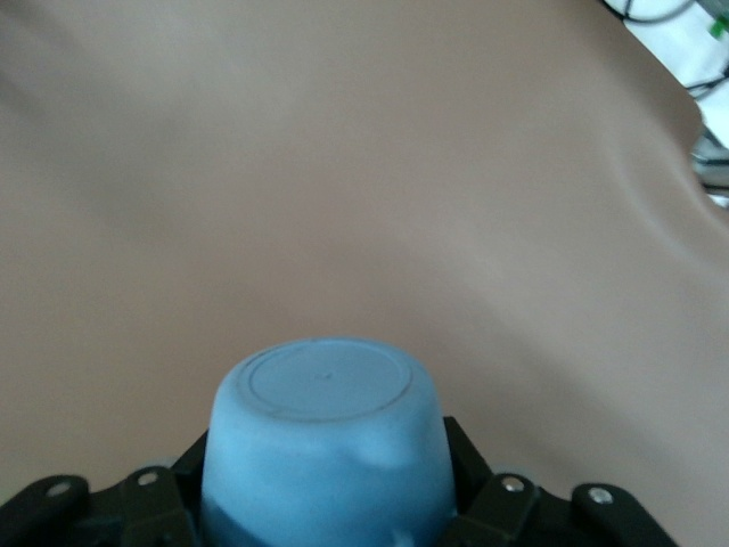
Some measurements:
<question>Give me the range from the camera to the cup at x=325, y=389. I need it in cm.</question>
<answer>about 11.2 centimeters</answer>
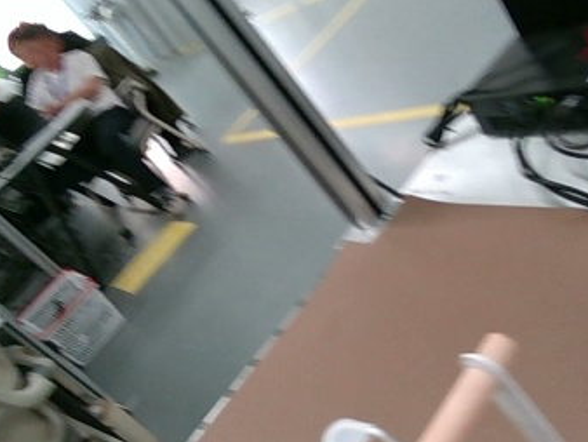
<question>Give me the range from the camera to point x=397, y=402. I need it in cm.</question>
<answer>about 51.4 centimeters</answer>
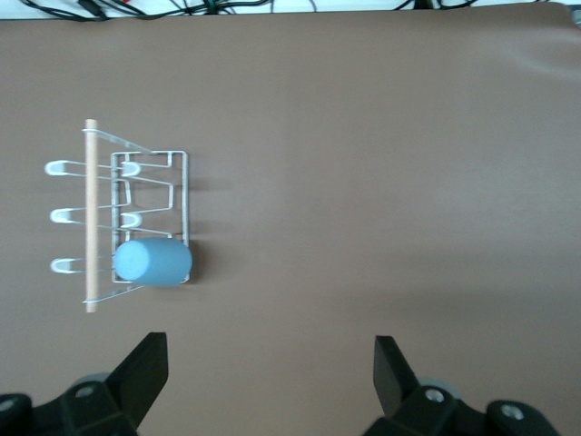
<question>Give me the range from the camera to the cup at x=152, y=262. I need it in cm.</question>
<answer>about 46.7 centimeters</answer>
